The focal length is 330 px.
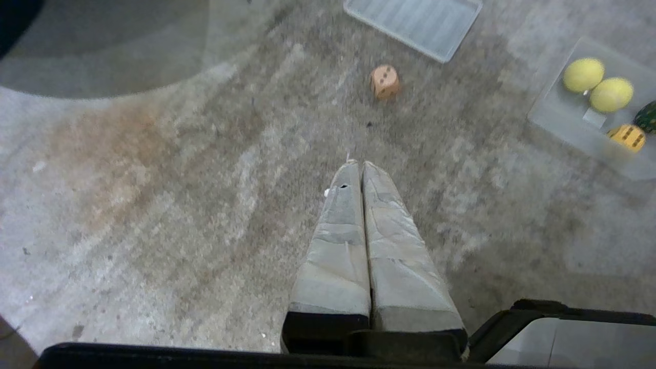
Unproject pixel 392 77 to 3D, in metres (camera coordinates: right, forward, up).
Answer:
(0.130, 0.663, 0.224)

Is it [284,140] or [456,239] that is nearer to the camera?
[456,239]

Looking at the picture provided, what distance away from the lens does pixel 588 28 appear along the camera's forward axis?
0.742m

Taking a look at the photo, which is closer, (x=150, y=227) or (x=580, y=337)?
(x=580, y=337)

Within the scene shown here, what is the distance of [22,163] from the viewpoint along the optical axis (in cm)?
68.7

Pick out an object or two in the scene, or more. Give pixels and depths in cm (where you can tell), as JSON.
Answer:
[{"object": "clear box", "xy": [553, 115]}, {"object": "yellow die", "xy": [628, 138], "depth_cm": 62.7}, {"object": "flat ribbed clear lid", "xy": [415, 23]}, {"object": "pinkish-tan die", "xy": [384, 82], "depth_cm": 66.2}]

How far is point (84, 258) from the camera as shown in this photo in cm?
64.0

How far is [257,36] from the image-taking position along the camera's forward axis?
74.7cm

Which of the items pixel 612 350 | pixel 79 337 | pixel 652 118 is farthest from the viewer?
pixel 652 118

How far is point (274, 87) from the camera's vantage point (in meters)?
0.717

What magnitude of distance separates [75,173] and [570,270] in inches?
39.47

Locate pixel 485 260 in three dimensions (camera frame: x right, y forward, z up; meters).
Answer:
(0.302, 0.630, -0.137)

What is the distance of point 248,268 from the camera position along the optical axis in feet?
2.071

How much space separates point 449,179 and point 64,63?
880mm

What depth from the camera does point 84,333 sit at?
609mm

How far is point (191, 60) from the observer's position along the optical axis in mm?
735

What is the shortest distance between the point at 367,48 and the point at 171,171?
0.497 m

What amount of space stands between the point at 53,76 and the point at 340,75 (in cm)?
63.8
